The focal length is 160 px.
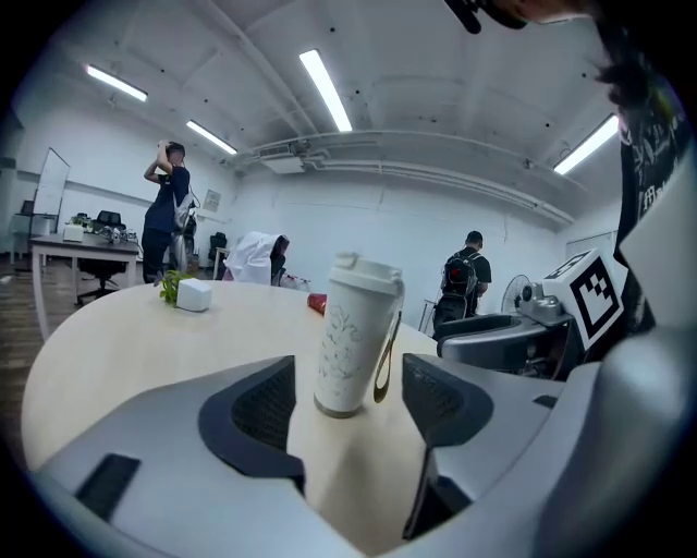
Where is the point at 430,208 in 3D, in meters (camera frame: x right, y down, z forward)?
(1.560, -1.307, 2.808)

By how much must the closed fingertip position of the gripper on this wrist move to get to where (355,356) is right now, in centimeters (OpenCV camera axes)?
(0.0, 3.3, 5.8)

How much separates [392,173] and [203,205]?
4.769 m

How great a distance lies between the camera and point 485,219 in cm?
250.6

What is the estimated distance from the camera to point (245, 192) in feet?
13.549

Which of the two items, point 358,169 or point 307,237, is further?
point 307,237

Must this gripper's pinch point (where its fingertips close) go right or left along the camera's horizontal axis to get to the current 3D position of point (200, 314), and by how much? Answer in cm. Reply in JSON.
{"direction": "left", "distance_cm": 37.0}

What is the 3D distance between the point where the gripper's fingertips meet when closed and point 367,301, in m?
0.060

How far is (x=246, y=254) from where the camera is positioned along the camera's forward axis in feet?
3.287

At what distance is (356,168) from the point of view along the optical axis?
2.810 m

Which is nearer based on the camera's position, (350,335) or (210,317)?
(350,335)

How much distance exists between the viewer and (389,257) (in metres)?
2.997

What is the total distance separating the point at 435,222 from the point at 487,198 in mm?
1272

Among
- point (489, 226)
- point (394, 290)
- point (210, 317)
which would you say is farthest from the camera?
point (489, 226)

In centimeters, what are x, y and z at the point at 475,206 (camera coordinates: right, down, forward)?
(243.6, -136.4, 256.2)

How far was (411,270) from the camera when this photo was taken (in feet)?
9.455

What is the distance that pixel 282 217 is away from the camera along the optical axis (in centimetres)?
370.2

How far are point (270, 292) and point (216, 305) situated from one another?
31.6 cm

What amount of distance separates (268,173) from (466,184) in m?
4.781

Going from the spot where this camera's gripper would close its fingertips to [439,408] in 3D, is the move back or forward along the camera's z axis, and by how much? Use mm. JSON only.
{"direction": "back", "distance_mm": 55}

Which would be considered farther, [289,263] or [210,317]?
[289,263]

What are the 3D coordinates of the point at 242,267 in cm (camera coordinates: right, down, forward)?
(-65.7, -6.1, 91.7)

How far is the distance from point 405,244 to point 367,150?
212.0 cm

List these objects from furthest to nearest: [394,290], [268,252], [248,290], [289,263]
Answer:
[289,263], [268,252], [248,290], [394,290]

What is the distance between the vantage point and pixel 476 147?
207.6 cm

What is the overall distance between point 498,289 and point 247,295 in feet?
11.924

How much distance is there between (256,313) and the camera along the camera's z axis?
44.2cm
